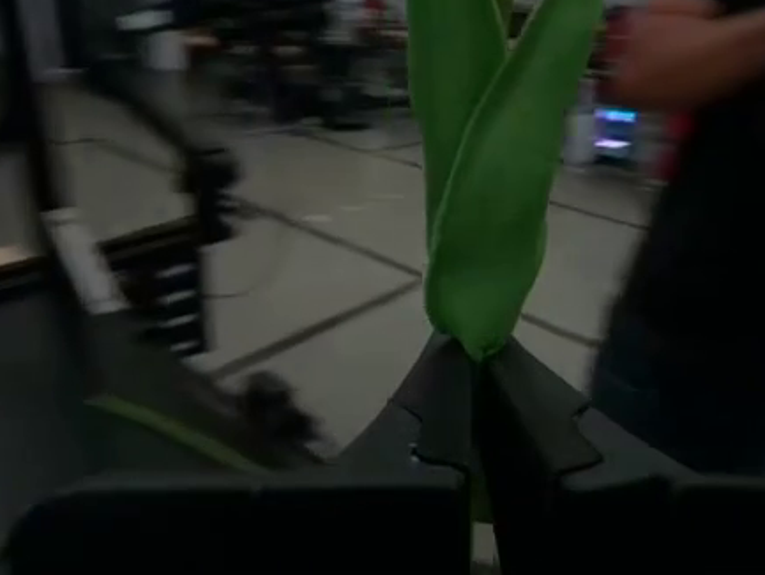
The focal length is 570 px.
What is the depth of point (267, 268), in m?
2.811
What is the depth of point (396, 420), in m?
0.070
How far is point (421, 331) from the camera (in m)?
2.387
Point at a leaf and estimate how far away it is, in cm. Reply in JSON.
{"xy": [486, 250], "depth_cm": 9.5}
